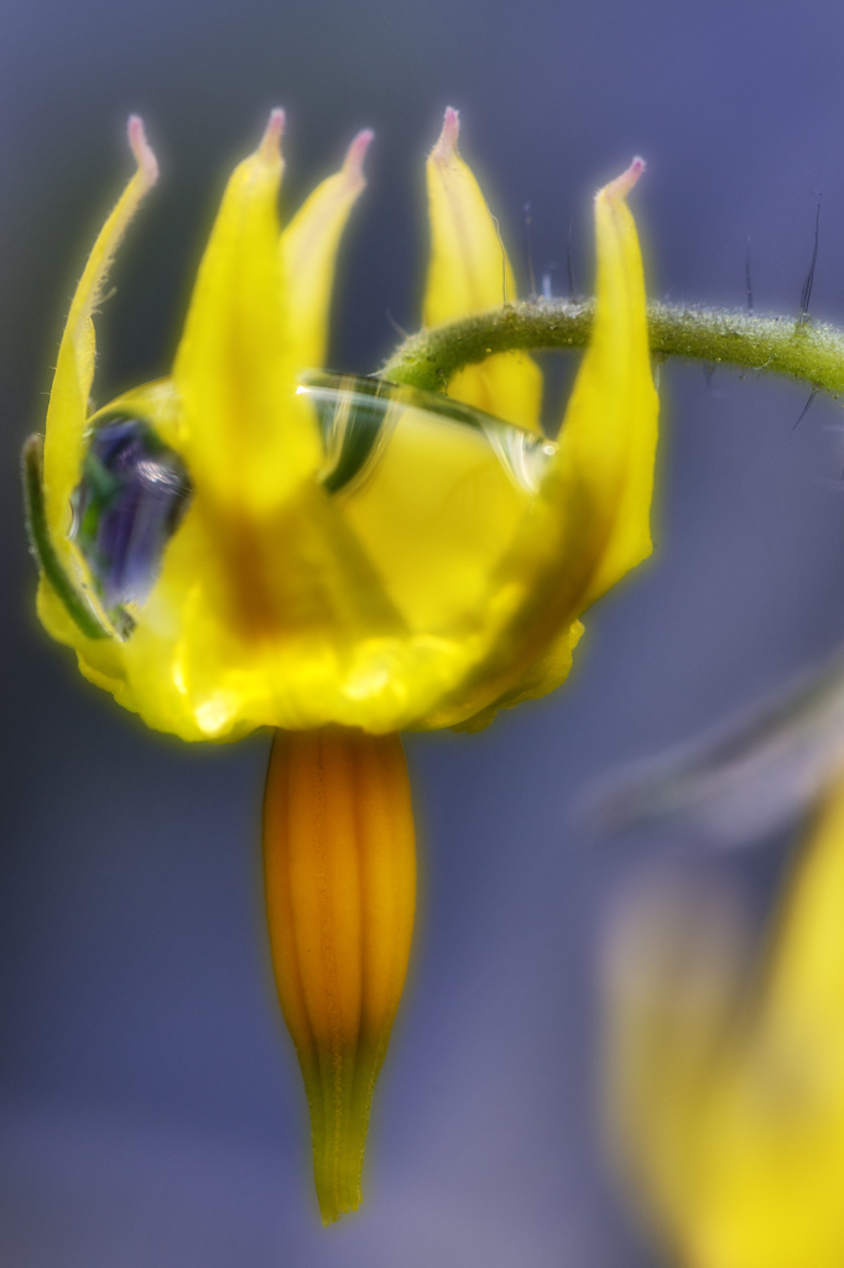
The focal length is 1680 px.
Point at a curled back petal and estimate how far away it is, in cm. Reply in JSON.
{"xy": [578, 479], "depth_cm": 2.8}
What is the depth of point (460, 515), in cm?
3.0
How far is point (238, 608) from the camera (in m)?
0.030
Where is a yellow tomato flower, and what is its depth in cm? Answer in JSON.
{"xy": [337, 560], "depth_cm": 2.9}
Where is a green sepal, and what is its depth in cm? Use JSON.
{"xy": [47, 545], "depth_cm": 3.0}
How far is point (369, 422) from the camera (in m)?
0.029
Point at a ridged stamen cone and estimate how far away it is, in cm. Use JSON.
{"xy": [339, 926], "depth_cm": 3.3}
